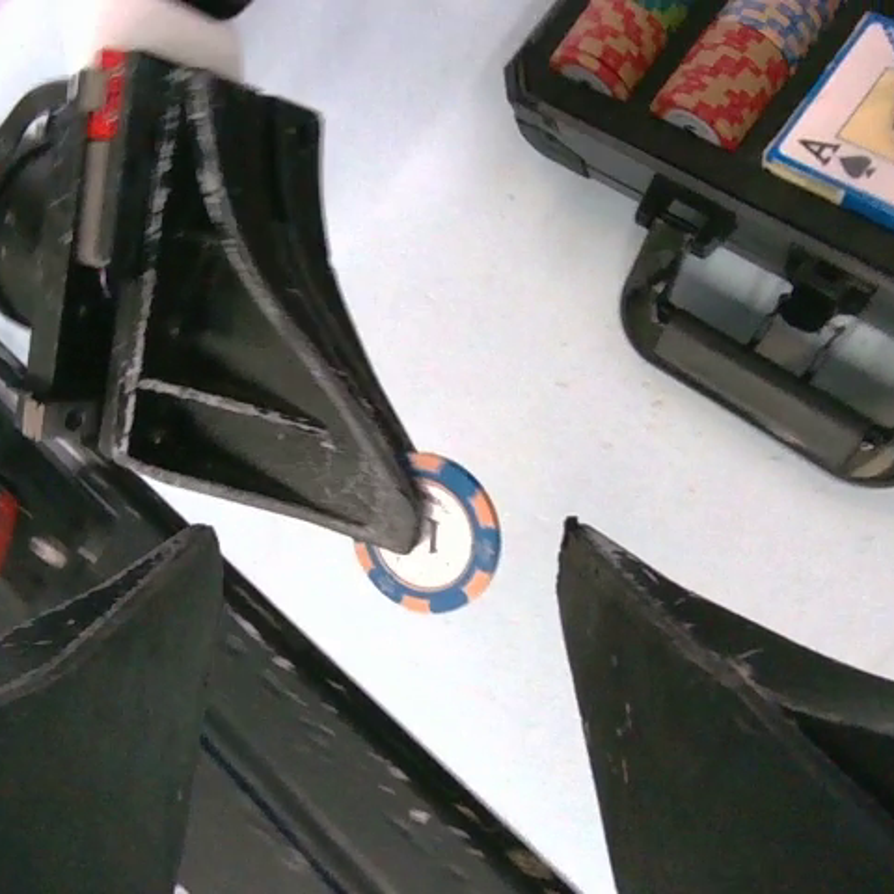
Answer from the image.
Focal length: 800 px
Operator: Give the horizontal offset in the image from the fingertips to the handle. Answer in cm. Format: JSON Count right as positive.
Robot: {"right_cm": 18.3}
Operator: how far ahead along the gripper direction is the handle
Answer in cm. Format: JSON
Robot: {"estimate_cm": 10.8}
